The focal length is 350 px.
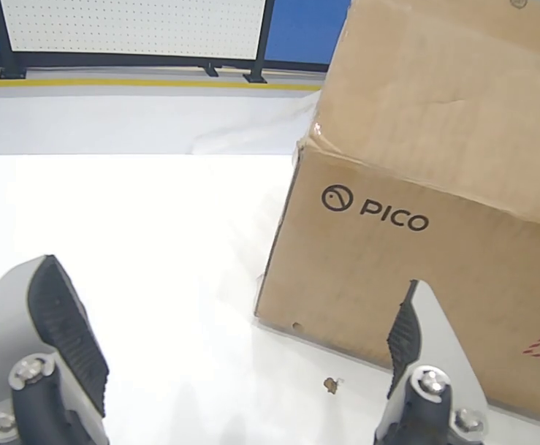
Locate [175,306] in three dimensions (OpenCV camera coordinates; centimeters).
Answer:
(-8.5, 7.6, 30.5)

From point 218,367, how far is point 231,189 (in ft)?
0.792

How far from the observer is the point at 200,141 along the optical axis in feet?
5.744

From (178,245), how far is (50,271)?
0.272 meters

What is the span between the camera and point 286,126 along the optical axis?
2.048m

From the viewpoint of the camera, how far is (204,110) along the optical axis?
2.004 m

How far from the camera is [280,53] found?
2.493 metres

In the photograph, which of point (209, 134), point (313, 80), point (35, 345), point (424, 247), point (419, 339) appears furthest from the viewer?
point (313, 80)

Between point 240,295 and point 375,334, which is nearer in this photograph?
point 375,334

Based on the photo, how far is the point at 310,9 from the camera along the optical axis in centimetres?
237.6

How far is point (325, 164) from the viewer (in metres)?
0.193

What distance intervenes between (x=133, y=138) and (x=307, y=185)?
5.360 ft

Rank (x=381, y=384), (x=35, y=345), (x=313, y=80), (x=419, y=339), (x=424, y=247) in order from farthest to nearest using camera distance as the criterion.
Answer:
(x=313, y=80) > (x=381, y=384) > (x=424, y=247) > (x=419, y=339) > (x=35, y=345)

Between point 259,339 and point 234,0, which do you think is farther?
point 234,0

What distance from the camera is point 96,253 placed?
0.330 m

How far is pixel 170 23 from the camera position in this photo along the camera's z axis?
2.078 metres

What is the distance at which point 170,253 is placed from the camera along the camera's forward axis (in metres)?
0.351

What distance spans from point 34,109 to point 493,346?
6.708ft

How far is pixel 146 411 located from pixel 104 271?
0.142m

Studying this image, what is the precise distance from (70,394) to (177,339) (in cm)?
21.8

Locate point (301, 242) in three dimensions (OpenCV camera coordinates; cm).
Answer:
(2.1, 1.4, 23.2)

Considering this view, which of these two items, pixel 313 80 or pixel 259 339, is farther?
pixel 313 80

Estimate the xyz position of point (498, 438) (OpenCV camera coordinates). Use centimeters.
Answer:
(19.3, 18.1, 28.1)
